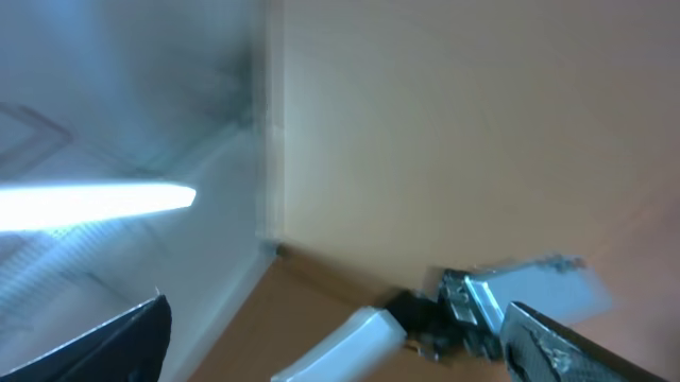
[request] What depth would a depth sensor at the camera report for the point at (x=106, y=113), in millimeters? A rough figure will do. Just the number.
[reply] 585
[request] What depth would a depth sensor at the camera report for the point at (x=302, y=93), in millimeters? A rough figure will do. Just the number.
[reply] 482
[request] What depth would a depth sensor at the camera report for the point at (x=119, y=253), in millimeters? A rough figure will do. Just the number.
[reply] 675
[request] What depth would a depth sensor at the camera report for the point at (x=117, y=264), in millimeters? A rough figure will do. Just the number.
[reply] 682
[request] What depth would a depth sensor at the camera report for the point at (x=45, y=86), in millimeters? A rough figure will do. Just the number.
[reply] 492
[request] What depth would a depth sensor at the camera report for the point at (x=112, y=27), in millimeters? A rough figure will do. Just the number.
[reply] 543
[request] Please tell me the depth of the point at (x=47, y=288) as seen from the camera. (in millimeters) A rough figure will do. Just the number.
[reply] 552
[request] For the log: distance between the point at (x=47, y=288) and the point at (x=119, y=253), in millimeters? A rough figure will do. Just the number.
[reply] 134
